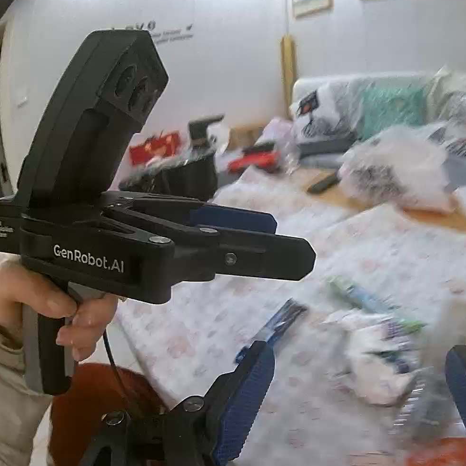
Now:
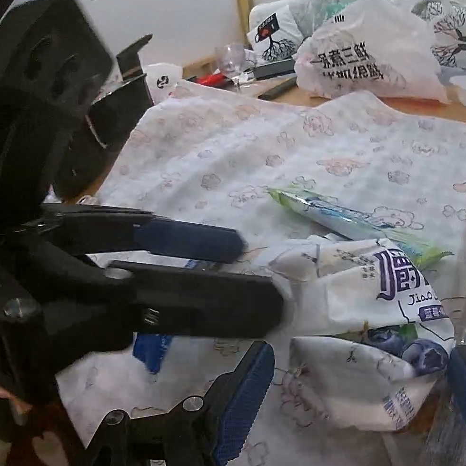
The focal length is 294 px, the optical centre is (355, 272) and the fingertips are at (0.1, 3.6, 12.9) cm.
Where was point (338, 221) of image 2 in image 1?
[366, 303]
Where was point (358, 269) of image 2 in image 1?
[372, 327]
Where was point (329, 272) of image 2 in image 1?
[356, 328]
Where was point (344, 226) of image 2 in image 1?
[369, 305]
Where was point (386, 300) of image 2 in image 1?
[384, 340]
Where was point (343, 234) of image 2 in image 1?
[369, 309]
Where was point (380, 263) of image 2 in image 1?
[383, 325]
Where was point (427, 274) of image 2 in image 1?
[412, 335]
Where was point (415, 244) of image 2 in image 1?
[408, 318]
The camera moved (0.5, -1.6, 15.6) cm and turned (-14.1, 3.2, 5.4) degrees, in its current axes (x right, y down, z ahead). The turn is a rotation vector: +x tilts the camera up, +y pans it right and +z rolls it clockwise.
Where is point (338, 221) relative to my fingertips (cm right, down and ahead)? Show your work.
In image 1: (366, 303)
Lens distortion: too large to triangulate
Depth by eye ≈ 19.5 cm
Right of the camera = (x − centre x) × depth ÷ focal length = (338 − 355) × 19.5 ÷ 294 = -1.1 cm
Down from the camera = (y − centre y) × depth ÷ focal length = (221 − 272) × 19.5 ÷ 294 = -3.4 cm
Offset = (right, down, depth) − fingertips = (-1.1, -3.4, 19.5) − (0.1, 3.6, 12.9) = (-1.2, -7.0, 6.6) cm
Would closing now pinch that exact spot? no
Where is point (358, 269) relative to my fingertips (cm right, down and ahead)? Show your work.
In image 1: (372, 327)
Lens distortion: too large to triangulate
Depth by eye ≈ 11.0 cm
Right of the camera = (x − centre x) × depth ÷ focal length = (358 − 355) × 11.0 ÷ 294 = 0.1 cm
Down from the camera = (y − centre y) × depth ÷ focal length = (269 − 272) × 11.0 ÷ 294 = -0.1 cm
Offset = (right, down, depth) − fingertips = (0.1, -0.1, 11.0) − (0.1, 3.6, 12.9) = (0.0, -3.7, -1.9) cm
Would closing now pinch that exact spot? no
